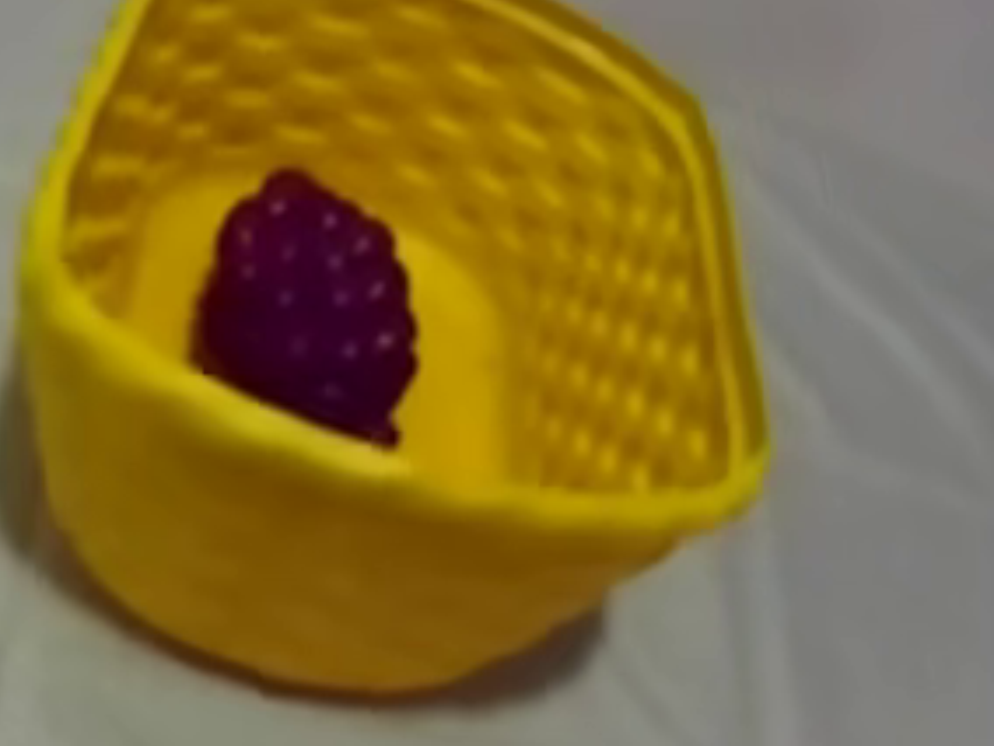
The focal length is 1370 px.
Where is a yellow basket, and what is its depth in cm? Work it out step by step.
Location: (222, 555)
Opposite edges: (39, 181), (757, 489)
Apparent size = √((757 - 39)² + (489 - 181)²) = 781 px
Real size ≈ 17.1 cm
Depth = focal length · real size / apparent size = 1370 · 17.1 / 781 = 30.0 cm
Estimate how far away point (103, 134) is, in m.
0.32
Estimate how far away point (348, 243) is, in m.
0.39
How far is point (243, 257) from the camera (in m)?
0.38
